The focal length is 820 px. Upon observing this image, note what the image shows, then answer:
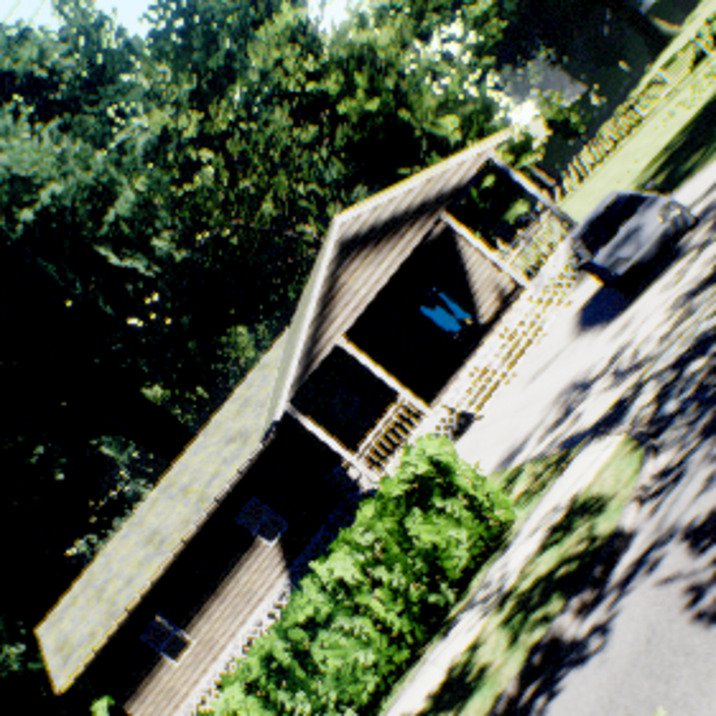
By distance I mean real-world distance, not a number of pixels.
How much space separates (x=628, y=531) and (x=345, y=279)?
52.2ft

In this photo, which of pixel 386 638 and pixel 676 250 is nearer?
pixel 386 638

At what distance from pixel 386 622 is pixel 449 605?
1019 mm

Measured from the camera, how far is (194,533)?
26445 millimetres

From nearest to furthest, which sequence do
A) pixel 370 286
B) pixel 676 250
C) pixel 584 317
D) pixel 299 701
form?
pixel 299 701 → pixel 676 250 → pixel 584 317 → pixel 370 286

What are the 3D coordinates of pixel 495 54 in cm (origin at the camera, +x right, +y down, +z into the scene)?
(1177, -2603, 7887)

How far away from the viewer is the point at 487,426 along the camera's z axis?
21349 mm

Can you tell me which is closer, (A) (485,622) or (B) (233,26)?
(A) (485,622)

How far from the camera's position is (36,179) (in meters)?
37.3

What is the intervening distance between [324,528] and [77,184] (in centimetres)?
2164

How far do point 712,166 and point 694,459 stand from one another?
13793 mm

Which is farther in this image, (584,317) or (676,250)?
(584,317)

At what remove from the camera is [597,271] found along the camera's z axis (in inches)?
726

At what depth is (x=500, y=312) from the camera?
28.3m

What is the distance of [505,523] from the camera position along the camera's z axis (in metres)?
13.1

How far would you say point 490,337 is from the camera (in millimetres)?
24767

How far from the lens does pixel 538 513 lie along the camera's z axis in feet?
40.6

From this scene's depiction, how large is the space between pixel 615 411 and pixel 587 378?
318cm

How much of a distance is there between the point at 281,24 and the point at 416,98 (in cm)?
877

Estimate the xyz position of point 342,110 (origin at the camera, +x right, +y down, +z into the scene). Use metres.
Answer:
(-1.10, -13.64, 49.45)

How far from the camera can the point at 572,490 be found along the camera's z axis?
11907mm

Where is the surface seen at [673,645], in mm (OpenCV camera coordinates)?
(2731, 2526, 7008)

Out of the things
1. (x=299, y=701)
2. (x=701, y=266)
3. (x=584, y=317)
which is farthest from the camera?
(x=584, y=317)
